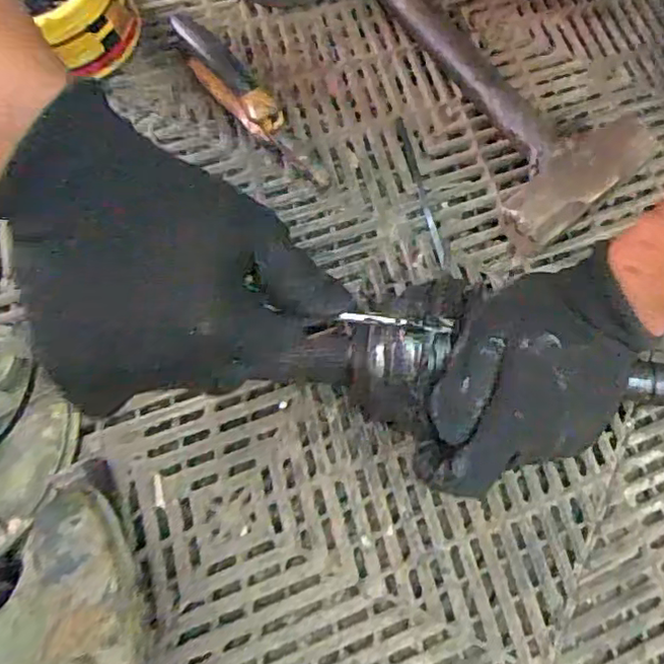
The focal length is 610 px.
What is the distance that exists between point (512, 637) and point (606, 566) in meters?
0.067

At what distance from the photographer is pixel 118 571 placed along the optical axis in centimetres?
32.7

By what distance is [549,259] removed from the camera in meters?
0.421

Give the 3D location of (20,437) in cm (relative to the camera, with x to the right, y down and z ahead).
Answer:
(-16.5, 4.9, 42.8)

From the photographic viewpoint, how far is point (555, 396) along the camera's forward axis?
302 mm

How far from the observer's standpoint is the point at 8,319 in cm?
45.6

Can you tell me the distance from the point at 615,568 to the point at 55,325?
12.90 inches

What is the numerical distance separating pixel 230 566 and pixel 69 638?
0.337 feet

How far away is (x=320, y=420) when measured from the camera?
42.0 cm

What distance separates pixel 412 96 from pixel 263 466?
27.8cm

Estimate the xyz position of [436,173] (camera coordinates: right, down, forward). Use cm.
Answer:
(8.0, -12.0, 44.5)

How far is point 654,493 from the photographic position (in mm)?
384

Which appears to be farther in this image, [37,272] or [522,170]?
[522,170]

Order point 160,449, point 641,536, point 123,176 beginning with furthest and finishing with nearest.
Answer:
point 160,449
point 641,536
point 123,176

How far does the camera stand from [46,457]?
43.2 centimetres

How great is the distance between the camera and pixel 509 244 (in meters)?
0.424

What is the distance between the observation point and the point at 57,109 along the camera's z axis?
0.864 feet

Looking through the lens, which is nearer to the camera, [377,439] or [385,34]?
[377,439]

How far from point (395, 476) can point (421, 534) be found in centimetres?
3.5

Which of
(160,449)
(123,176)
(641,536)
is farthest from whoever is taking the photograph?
(160,449)

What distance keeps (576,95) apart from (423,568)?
348mm

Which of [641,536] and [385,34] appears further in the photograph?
[385,34]

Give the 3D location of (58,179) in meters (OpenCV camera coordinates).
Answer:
(-0.104, -0.065, 0.271)
